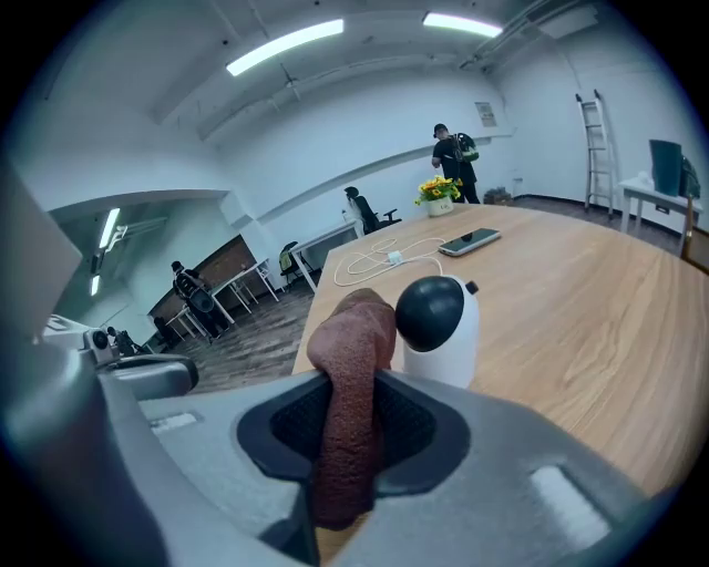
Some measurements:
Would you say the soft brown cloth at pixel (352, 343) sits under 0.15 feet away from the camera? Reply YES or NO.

NO

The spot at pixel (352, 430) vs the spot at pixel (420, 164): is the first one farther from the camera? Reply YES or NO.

NO

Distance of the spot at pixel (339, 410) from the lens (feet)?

0.3

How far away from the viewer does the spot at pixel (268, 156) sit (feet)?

7.1

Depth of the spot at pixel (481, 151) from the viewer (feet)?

7.2

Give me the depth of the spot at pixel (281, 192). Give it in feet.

8.0

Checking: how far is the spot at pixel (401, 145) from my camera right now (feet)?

7.3

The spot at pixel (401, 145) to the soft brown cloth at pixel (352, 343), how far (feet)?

10.6

